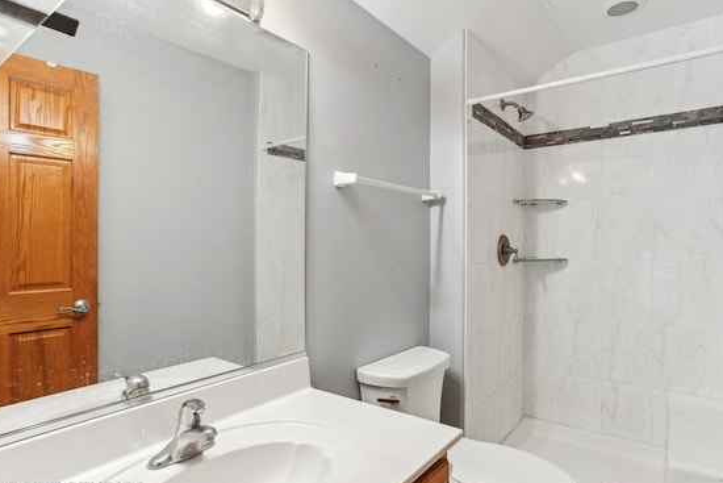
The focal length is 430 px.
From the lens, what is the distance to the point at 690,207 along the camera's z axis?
2.14 meters

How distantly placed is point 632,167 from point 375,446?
2.16 metres

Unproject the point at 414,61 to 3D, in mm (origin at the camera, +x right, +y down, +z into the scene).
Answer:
(239, -799, 1900)

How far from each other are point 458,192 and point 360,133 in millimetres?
575

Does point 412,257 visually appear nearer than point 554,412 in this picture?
Yes

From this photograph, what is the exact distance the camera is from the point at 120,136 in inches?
38.2

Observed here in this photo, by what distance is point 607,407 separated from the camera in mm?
2385

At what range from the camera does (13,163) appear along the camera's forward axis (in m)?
0.82

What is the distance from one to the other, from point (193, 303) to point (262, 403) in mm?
339

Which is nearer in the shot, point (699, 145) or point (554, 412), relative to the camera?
point (699, 145)

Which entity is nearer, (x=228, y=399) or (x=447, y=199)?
(x=228, y=399)

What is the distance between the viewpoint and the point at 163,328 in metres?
1.06

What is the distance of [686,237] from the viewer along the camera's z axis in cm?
215

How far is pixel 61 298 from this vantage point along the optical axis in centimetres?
91

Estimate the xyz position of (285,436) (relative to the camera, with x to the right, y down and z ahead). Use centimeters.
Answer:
(-18, 46, 104)

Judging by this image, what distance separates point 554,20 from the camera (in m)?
2.15

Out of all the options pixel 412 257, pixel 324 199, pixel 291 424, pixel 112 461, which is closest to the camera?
pixel 112 461

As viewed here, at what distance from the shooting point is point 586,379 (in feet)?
8.04

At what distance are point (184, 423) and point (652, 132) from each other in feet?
8.27

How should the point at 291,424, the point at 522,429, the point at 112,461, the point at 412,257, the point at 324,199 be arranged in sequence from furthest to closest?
1. the point at 522,429
2. the point at 412,257
3. the point at 324,199
4. the point at 291,424
5. the point at 112,461

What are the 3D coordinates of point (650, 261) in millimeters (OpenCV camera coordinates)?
(1549, 105, 2256)

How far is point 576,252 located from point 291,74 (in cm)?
195

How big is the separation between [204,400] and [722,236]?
2.42 meters
